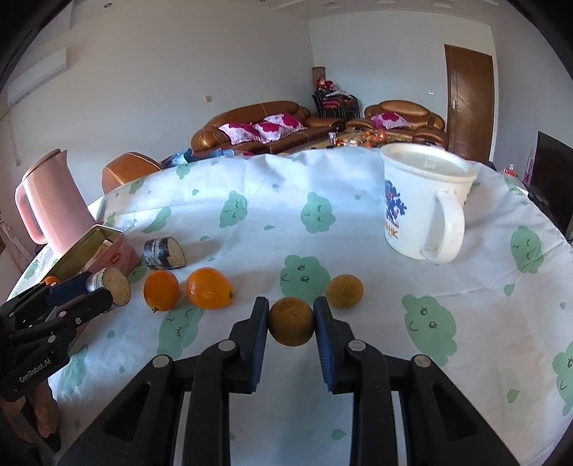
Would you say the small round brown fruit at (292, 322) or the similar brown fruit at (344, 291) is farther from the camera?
the similar brown fruit
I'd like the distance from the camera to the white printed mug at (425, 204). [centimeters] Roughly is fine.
15 cm
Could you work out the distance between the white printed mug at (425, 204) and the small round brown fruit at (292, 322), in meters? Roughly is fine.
0.14 m
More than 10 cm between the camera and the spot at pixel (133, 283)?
yes
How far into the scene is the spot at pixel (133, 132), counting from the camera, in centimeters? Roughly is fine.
175 cm
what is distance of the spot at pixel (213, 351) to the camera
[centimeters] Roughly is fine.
7 cm
